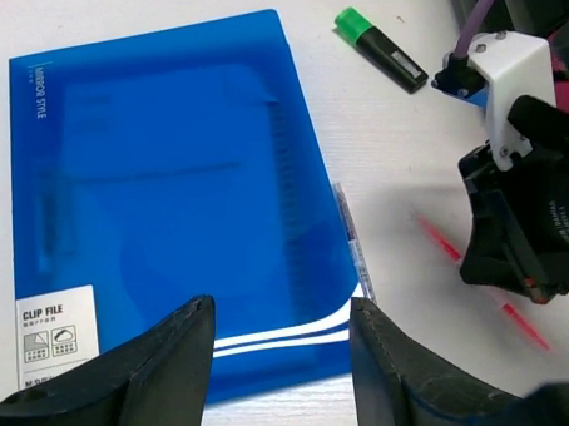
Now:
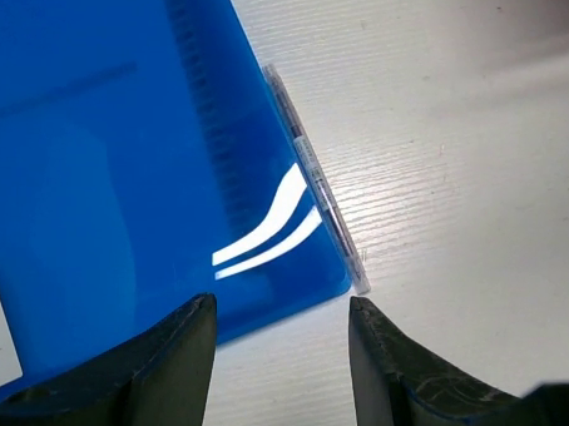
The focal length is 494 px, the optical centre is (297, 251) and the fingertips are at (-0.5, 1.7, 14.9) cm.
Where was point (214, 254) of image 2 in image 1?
[276, 330]
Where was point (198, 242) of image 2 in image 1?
[264, 314]
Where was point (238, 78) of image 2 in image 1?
[314, 188]
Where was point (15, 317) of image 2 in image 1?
[105, 336]
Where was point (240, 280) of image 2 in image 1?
[290, 348]
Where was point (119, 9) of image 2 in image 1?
[235, 123]
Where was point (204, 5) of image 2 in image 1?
[298, 132]
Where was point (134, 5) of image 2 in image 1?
[247, 123]
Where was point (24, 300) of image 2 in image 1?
[115, 323]
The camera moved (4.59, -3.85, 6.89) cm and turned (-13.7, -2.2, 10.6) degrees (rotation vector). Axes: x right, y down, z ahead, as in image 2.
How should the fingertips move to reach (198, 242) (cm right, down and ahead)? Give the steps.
Same point in image 1: (264, 314)
Lens distortion: small
Without the rotation = (264, 314) rotated by (13.7, 2.2, -10.6) degrees = (284, 199)
Shift in x = 284 − 198 = 86 px
Pixels from centre = 284 − 297 = -13 px
Depth = (focal length × move right − pixels from centre × move ahead) ÷ shift = (494 × 4.59 − (-13) × 6.89) ÷ 86 = (2267.46 − (-89.57)) ÷ 86 = 2357.03 ÷ 86 = 27.4 cm
Right of the camera = (x − centre x) × depth ÷ focal length = (198 − 297) × 27.4 ÷ 494 = -5.5 cm
Down from the camera = (y − centre y) × depth ÷ focal length = (242 − 251) × 27.4 ÷ 494 = -0.5 cm
From the fingertips = (right, down, depth) − fingertips = (-5.5, -0.5, 27.4) − (-0.5, 1.7, 14.9) = (-5.0, -2.2, 12.5) cm
Between the fingers? no
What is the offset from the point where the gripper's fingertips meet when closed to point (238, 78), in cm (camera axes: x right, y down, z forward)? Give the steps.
Same point in image 1: (314, 188)
Lens distortion: small
Without the rotation = (314, 188) rotated by (13.7, 2.2, -10.6) degrees = (311, 58)
Shift in x = 311 − 238 = 73 px
Pixels from centre = 311 − 297 = 14 px
Depth = (focal length × move right − pixels from centre × move ahead) ÷ shift = (494 × 4.59 − 14 × 6.89) ÷ 73 = (2267.46 − 96.46) ÷ 73 = 2171 ÷ 73 = 29.7 cm
Right of the camera = (x − centre x) × depth ÷ focal length = (238 − 297) × 29.7 ÷ 494 = -3.5 cm
Down from the camera = (y − centre y) × depth ÷ focal length = (78 − 251) × 29.7 ÷ 494 = -10.4 cm
From the fingertips = (right, down, depth) − fingertips = (-3.5, -10.4, 29.7) − (-0.5, 1.7, 14.9) = (-3.0, -12.1, 14.8) cm
Between the fingers? no
